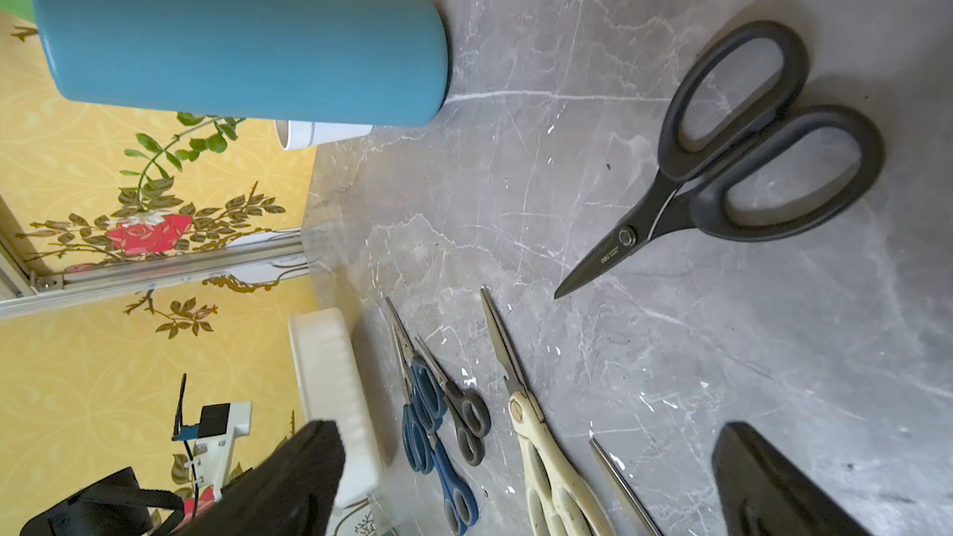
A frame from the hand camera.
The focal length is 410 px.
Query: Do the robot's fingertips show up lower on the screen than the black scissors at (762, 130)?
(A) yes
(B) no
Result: A
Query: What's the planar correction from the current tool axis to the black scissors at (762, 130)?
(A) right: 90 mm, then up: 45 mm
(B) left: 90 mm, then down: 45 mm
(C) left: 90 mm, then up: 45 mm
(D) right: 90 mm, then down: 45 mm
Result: A
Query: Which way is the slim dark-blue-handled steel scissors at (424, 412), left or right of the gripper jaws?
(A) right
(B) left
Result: B
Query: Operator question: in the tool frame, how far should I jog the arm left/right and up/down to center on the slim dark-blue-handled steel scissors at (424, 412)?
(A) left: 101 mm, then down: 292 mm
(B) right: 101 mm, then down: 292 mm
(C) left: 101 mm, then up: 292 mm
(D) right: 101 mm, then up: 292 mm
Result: A
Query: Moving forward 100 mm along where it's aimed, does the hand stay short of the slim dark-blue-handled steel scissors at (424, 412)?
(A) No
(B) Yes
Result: B
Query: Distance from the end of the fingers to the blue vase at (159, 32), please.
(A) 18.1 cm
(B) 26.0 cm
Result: B
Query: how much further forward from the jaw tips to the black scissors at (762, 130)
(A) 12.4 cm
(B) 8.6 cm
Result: B
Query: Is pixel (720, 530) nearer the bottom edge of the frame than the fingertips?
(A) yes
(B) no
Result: A
